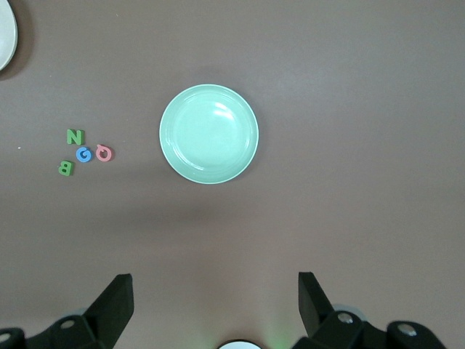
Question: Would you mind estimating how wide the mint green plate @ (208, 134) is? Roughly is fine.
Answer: about 8 inches

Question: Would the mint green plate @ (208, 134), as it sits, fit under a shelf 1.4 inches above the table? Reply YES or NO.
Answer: YES

